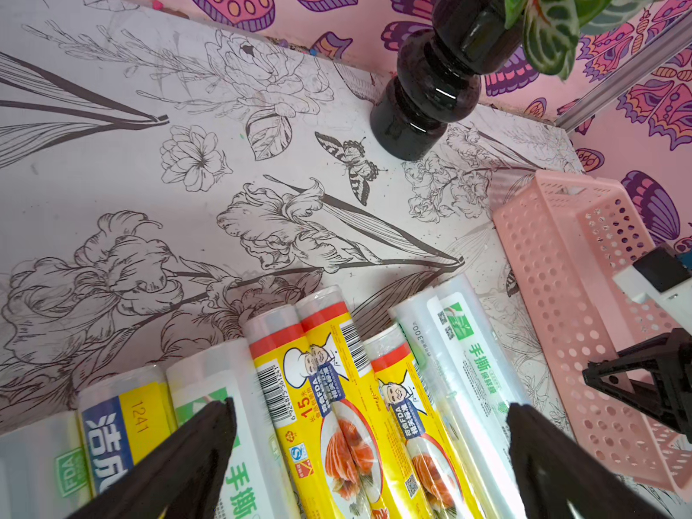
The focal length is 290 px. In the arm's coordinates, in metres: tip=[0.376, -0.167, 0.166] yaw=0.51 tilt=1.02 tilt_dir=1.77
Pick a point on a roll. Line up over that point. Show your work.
Roll: pixel (29, 471)
Spot straight below the gripper: (290, 417)
Error right in the picture ~ -0.116 m
Error up in the picture ~ -0.020 m
Picture right, in the arm's axes = (cos(yaw), sin(yaw)) = (cos(0.51), sin(0.51)) = (0.873, 0.488)
Picture up, in the arm's axes = (-sin(yaw), cos(yaw)) = (-0.488, 0.873)
Move = error right * picture right + error up * picture up = -0.116 * (0.873, 0.488) + (-0.020) * (-0.488, 0.873) = (-0.092, -0.074) m
Goal = tip + move = (0.376, -0.167) + (-0.092, -0.074) = (0.284, -0.241) m
Length of the move = sqrt((-0.092)**2 + (-0.074)**2) = 0.118 m
Lined up before the move (within 0.02 m)? 0.118 >= 0.02, so no
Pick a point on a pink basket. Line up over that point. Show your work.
Pink basket: pixel (594, 321)
Spot straight below the gripper: (290, 417)
Error right in the picture ~ 0.307 m
Error up in the picture ~ 0.086 m
Picture right, in the arm's axes = (cos(yaw), sin(yaw)) = (cos(0.51), sin(0.51)) = (0.873, 0.488)
Picture up, in the arm's axes = (-sin(yaw), cos(yaw)) = (-0.488, 0.873)
Move = error right * picture right + error up * picture up = 0.307 * (0.873, 0.488) + 0.086 * (-0.488, 0.873) = (0.226, 0.225) m
Goal = tip + move = (0.376, -0.167) + (0.226, 0.225) = (0.602, 0.058) m
Length of the move = sqrt(0.226**2 + 0.225**2) = 0.319 m
Lined up before the move (within 0.02 m)? 0.319 >= 0.02, so no
